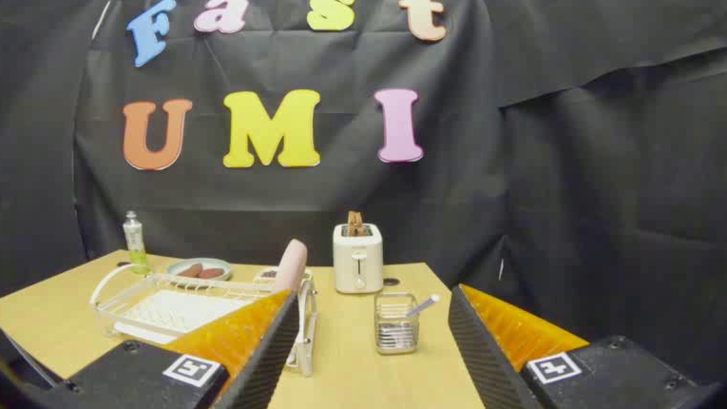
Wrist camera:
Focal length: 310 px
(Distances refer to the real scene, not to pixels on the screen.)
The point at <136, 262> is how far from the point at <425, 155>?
1057 mm

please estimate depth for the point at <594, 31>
492 mm

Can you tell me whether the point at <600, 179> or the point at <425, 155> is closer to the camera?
the point at <600, 179>

